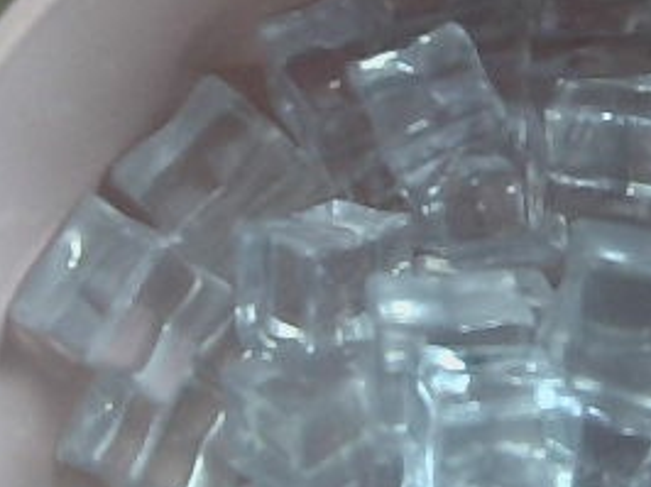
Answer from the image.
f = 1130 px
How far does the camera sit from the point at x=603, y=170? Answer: About 0.168 meters.
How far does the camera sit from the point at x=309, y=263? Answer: About 0.179 meters.
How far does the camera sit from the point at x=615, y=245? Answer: About 0.168 meters.
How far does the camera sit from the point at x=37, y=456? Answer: About 0.191 meters.
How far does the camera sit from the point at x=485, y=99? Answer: About 0.168 meters.
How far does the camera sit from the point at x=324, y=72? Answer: About 0.177 meters.
